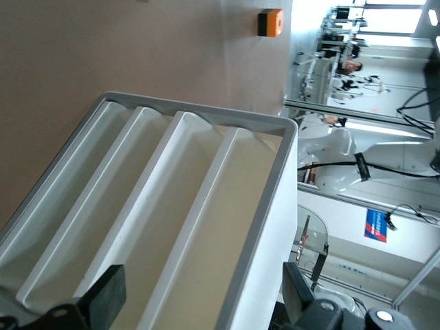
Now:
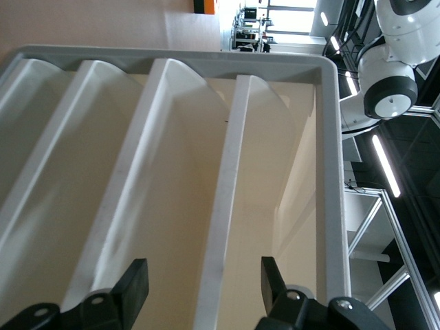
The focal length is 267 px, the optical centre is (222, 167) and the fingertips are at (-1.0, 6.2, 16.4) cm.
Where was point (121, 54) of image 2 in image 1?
[161, 104]
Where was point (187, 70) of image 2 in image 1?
[198, 119]
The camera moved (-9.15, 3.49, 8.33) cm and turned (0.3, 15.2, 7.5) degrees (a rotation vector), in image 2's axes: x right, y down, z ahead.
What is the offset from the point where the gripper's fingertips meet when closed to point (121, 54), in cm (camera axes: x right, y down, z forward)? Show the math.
Match in image 1: (161, 104)
Lens distortion: small
Corrected for the turn = (161, 104) rotated by (-0.3, -15.2, -7.5) degrees = (71, 113)
Shift in y = 113 − 54 = 59 px
Pixels from centre = 113 − 167 = -54 px
Depth = (focal length × move down − pixels from centre × move ahead) ÷ shift = (267 × 3.49 − (-54) × 8.33) ÷ 59 = (931.83 − (-449.82)) ÷ 59 = 1381.65 ÷ 59 = 23.4 cm
Right of the camera = (x − centre x) × depth ÷ focal length = (121 − 222) × 23.4 ÷ 267 = -8.9 cm
Down from the camera = (y − centre y) × depth ÷ focal length = (54 − 167) × 23.4 ÷ 267 = -9.9 cm
Offset = (right, down, depth) − fingertips = (-8.9, -9.9, 23.4) − (-1.0, 6.2, 16.4) = (-7.9, -16.1, 7.0) cm
Between the fingers? no
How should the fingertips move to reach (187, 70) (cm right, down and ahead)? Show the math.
Match in image 1: (198, 119)
Lens distortion: small
Corrected for the turn = (198, 119) rotated by (-0.3, -15.2, -7.5) degrees = (117, 126)
Shift in x = 117 − 187 = -70 px
Pixels from centre = 117 − 222 = -105 px
Depth = (focal length × move right − pixels from centre × move ahead) ÷ shift = (267 × (-9.15) − (-105) × 8.33) ÷ (-70) = (-2443.05 − (-874.65)) ÷ (-70) = -1568.4 ÷ (-70) = 22.4 cm
Right of the camera = (x − centre x) × depth ÷ focal length = (187 − 222) × 22.4 ÷ 267 = -2.9 cm
Down from the camera = (y − centre y) × depth ÷ focal length = (70 − 167) × 22.4 ÷ 267 = -8.1 cm
Offset = (right, down, depth) − fingertips = (-2.9, -8.1, 22.4) − (-1.0, 6.2, 16.4) = (-1.9, -14.3, 6.0) cm
Between the fingers? no
